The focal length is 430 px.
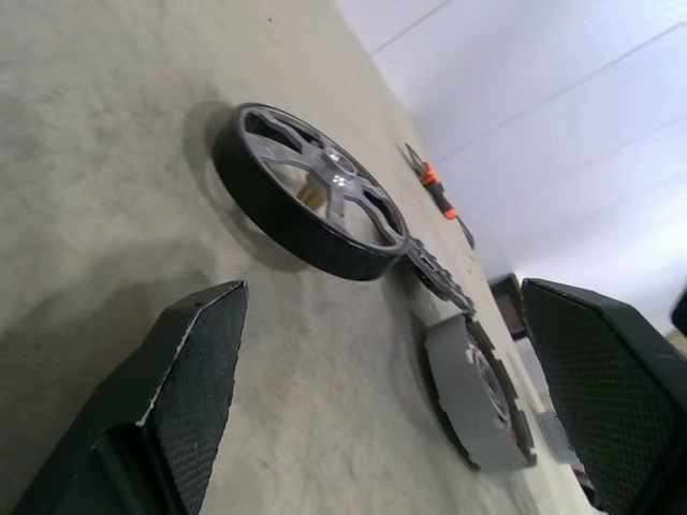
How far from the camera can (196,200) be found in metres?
0.13

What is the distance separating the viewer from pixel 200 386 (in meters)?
0.07

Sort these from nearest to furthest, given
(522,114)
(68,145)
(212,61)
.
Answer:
(68,145), (212,61), (522,114)

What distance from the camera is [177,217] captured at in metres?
0.12

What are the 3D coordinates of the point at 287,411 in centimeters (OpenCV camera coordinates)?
(-1.5, 4.2, 11.9)

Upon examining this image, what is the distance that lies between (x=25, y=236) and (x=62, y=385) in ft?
0.10

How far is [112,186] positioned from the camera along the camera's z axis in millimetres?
102

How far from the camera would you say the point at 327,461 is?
12.5cm

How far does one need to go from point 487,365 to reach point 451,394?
0.05 metres

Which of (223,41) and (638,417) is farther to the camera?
(223,41)

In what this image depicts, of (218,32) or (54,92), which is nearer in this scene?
(54,92)

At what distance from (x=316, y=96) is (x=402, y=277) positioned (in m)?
0.14

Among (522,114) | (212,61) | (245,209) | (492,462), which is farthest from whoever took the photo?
(522,114)

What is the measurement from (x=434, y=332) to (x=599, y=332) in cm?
18.1

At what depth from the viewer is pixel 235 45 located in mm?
209

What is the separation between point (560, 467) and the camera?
50.0 centimetres

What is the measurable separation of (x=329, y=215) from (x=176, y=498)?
105 millimetres

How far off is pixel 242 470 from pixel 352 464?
50 mm

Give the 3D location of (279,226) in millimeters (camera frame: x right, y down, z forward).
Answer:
(-20, -12, 139)

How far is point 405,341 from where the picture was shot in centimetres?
23.2

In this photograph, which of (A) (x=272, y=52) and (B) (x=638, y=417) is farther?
(A) (x=272, y=52)

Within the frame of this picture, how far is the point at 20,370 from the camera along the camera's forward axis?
0.225 feet

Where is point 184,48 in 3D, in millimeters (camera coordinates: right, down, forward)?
(-60, -85, 162)
